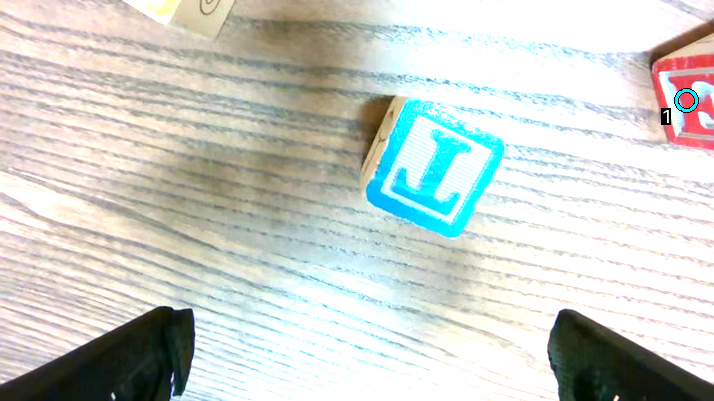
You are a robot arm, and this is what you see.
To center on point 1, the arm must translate right.
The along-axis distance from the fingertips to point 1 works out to 4.2 cm.
